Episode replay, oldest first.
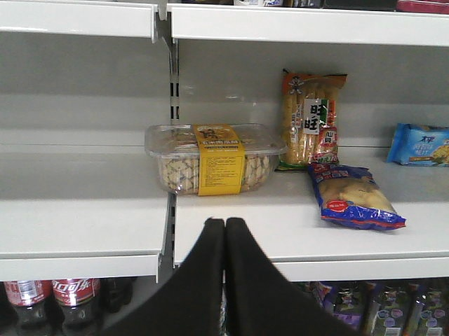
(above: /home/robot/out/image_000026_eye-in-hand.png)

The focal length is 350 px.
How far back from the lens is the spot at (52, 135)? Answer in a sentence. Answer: In this image, the depth of the spot at (52, 135) is roughly 72.9 cm.
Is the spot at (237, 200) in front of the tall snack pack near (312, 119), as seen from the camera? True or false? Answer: True
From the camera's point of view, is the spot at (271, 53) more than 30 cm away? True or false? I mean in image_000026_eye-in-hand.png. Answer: True
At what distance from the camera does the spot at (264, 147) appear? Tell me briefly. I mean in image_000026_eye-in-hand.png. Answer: The spot at (264, 147) sits 57.7 cm from the camera.
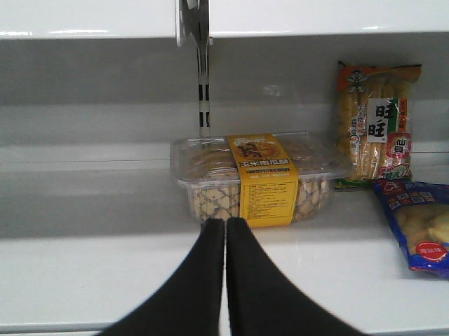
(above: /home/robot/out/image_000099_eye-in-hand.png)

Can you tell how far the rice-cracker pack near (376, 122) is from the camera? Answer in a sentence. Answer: Seen from the camera, the rice-cracker pack near (376, 122) lies at a depth of 54.6 cm.
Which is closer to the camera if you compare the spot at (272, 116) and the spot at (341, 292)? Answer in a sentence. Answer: In this photo, of the spot at (272, 116) and the spot at (341, 292), the one closer to the camera is the spot at (341, 292).
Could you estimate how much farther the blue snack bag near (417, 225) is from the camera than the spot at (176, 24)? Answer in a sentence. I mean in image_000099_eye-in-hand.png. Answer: With the spot at (176, 24) set to zero depth, the blue snack bag near (417, 225) sits at 21.1 cm.
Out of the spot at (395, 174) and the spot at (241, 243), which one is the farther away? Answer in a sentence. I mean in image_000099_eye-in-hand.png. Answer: Comparing the spot at (395, 174) with the spot at (241, 243), the object at greater depth is the spot at (395, 174).
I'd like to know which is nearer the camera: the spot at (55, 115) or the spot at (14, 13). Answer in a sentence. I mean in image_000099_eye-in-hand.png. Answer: Between the spot at (55, 115) and the spot at (14, 13), the lens is nearest to the spot at (14, 13).
